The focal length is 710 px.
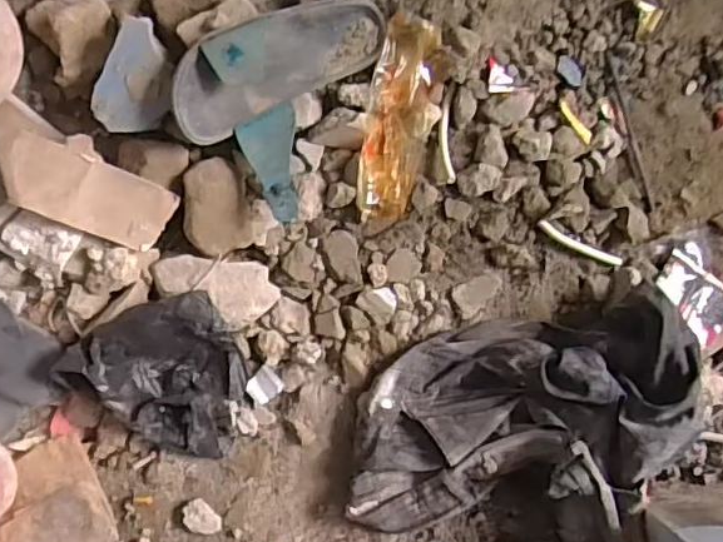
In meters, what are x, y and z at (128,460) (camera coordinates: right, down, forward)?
(-0.266, 0.216, 0.806)

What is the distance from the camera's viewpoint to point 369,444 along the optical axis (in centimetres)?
76.5

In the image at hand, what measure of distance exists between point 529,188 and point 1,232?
0.576 metres

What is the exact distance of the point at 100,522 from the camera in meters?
0.784

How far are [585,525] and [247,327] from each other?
1.371 ft

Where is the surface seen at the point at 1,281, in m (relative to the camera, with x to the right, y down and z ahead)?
(-0.399, 0.012, 0.788)

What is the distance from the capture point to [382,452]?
0.767 meters

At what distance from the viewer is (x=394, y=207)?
0.781 m

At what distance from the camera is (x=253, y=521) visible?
2.609 ft

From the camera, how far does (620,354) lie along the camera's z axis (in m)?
0.754

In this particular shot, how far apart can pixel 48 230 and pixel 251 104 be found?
0.840 ft

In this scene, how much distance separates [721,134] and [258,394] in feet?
1.915

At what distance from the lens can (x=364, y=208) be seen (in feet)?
2.586

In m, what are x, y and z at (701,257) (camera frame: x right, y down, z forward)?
(0.375, -0.015, 0.785)

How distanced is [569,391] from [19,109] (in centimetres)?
66.7

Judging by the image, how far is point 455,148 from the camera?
2.626 feet

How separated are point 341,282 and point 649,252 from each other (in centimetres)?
34.3

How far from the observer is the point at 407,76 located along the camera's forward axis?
783mm
